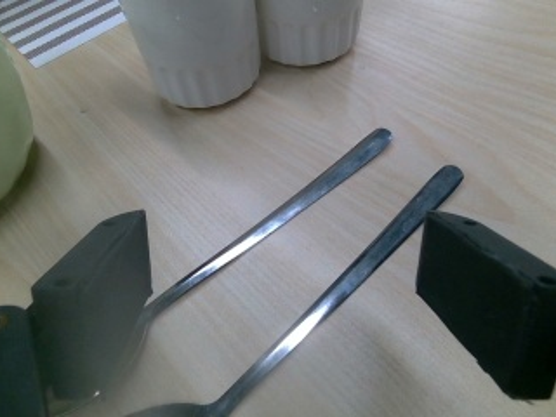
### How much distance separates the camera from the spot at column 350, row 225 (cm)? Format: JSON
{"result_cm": 15.6}

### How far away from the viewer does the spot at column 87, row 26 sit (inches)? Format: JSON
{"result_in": 10.5}

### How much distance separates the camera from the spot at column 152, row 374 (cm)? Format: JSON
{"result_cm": 12.7}

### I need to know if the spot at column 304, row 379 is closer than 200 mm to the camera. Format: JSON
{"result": true}

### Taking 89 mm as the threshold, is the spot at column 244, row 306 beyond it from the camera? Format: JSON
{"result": true}

